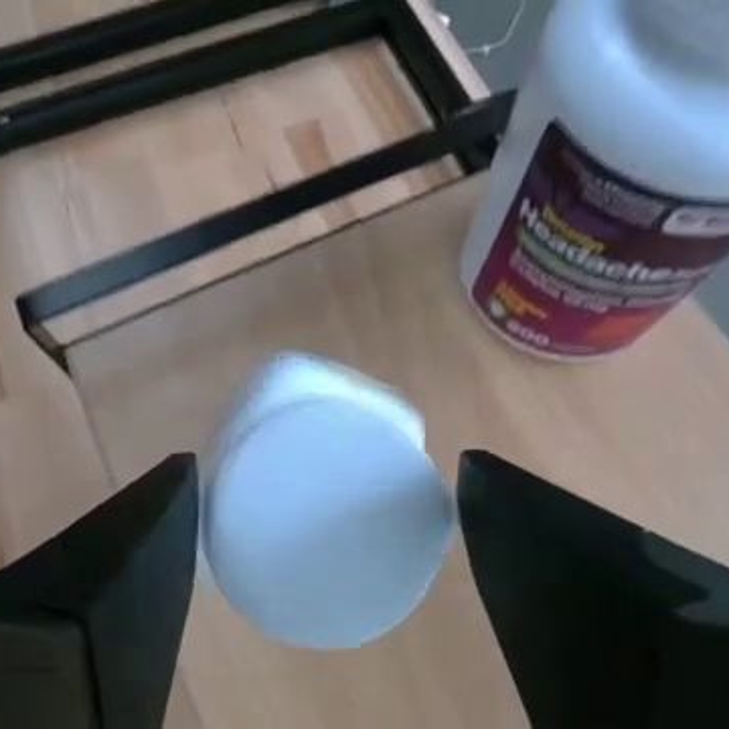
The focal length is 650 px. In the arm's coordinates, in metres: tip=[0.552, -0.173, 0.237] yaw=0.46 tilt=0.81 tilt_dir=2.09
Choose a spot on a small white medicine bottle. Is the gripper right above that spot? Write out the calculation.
Small white medicine bottle: at (322, 521)
Going straight down, the gripper lands at: (337, 473)
Offset right in the image ≈ -0.002 m
Offset up in the image ≈ -0.009 m
Image right, in the arm's axes = (cos(yaw), sin(yaw)) = (cos(0.46), sin(0.46)) = (0.896, 0.444)
Image up, in the arm's axes = (-sin(yaw), cos(yaw)) = (-0.444, 0.896)
Move = offset right × image right + offset up × image up = -0.002 × (0.896, 0.444) + (-0.009) × (-0.444, 0.896) = (0.002, -0.009) m
New position = tip + move = (0.552, -0.173) + (0.002, -0.009) = (0.554, -0.182) m
Distance to move = √(0.002² + (-0.009)²) = 0.009 m
Lined up (within 0.02 m)? 0.009 < 0.02, so yes
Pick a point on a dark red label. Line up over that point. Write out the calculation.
Dark red label: at (608, 244)
Going straight down, the gripper lands at: (337, 473)
Offset right in the image ≈ 0.061 m
Offset up in the image ≈ 0.053 m
Image right, in the arm's axes = (cos(yaw), sin(yaw)) = (cos(0.46), sin(0.46)) = (0.896, 0.444)
Image up, in the arm's axes = (-sin(yaw), cos(yaw)) = (-0.444, 0.896)
Move = offset right × image right + offset up × image up = 0.061 × (0.896, 0.444) + 0.053 × (-0.444, 0.896) = (0.031, 0.075) m
New position = tip + move = (0.552, -0.173) + (0.031, 0.075) = (0.583, -0.098) m
Distance to move = √(0.031² + 0.075²) = 0.081 m
Lined up already (within 0.02 m)? 0.081 ≥ 0.02, so no
